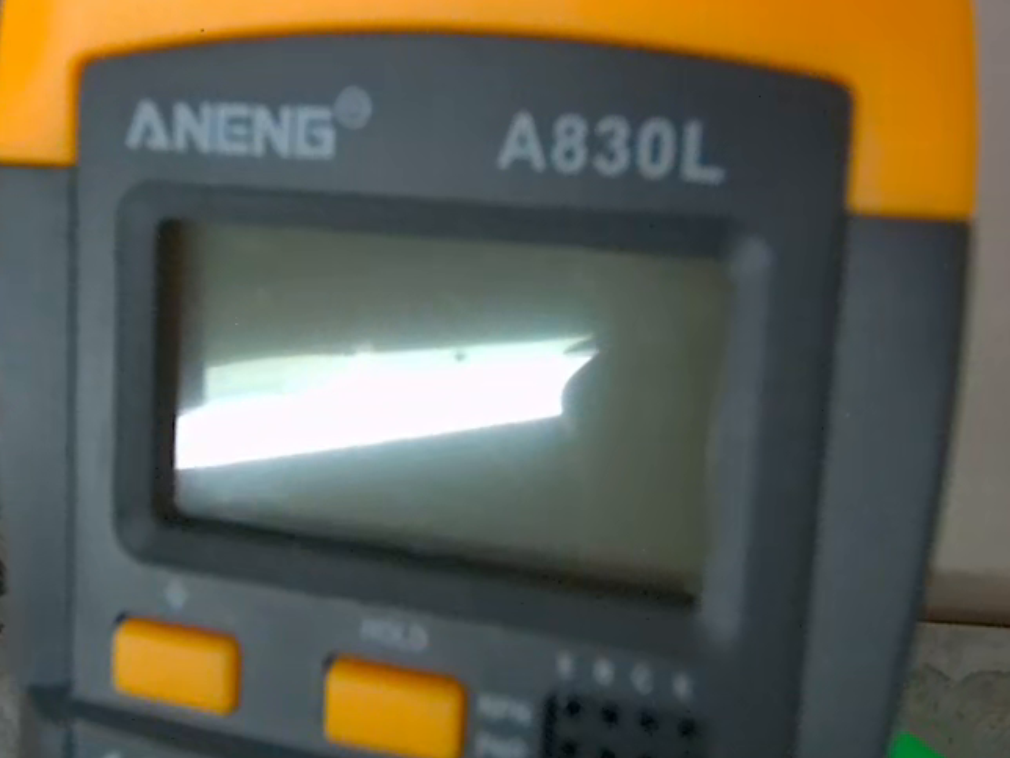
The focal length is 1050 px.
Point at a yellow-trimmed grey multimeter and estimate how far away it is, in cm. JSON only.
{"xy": [488, 182], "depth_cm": 6.6}
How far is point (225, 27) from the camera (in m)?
0.07
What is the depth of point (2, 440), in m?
0.08
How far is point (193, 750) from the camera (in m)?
0.07
